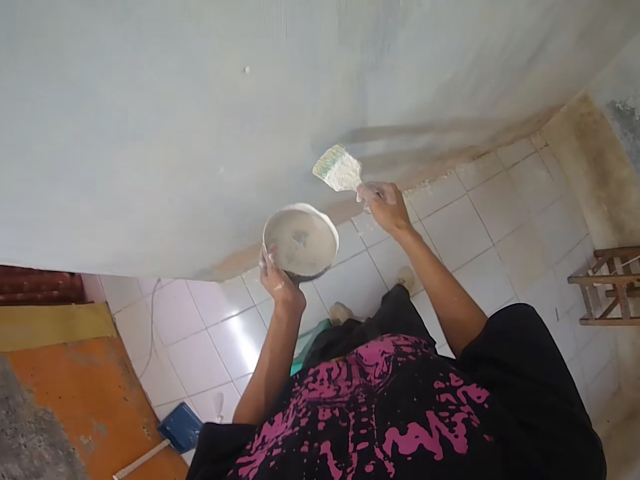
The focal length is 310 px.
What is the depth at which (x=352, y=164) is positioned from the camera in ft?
1.787

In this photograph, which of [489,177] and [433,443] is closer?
[433,443]

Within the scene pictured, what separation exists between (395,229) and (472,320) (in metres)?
0.198

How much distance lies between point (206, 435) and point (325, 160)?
19.78 inches

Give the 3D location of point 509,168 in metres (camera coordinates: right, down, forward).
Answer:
(0.999, -0.372, 1.354)

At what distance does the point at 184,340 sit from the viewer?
4.551ft

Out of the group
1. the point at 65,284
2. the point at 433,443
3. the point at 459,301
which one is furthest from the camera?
the point at 65,284

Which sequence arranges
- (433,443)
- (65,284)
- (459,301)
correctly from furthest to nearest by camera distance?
1. (65,284)
2. (459,301)
3. (433,443)

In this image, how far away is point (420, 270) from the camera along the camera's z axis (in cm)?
46.7

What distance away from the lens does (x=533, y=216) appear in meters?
1.279

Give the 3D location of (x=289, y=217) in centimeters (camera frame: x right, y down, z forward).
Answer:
(-6.3, -4.7, 63.0)

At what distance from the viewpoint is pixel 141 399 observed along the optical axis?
1.266m

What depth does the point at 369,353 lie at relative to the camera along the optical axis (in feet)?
1.323

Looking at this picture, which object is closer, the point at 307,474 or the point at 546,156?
the point at 307,474

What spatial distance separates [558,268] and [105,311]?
2.448m

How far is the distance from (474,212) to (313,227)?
104.5cm

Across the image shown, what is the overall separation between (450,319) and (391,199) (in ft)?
0.731

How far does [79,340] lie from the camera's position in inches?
42.11

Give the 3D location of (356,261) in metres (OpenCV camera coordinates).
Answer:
(0.170, 0.099, 1.407)

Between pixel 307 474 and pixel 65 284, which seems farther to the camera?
pixel 65 284

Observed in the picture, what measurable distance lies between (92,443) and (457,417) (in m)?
1.367

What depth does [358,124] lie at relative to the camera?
1.830ft

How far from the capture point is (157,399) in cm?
130.8
